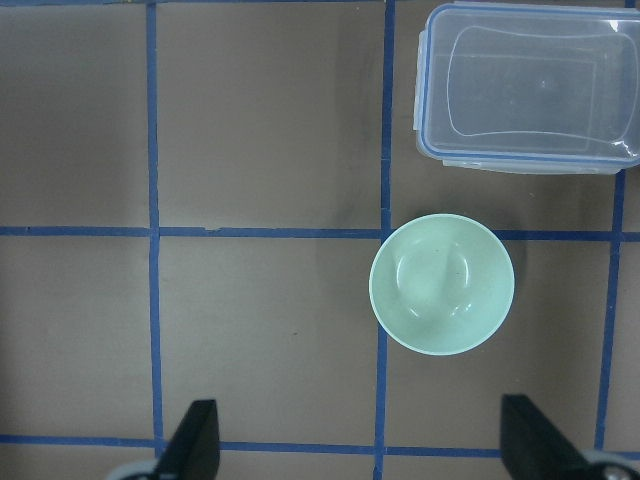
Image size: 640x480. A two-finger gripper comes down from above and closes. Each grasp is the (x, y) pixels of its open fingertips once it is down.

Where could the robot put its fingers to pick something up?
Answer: [[433, 280], [489, 222]]

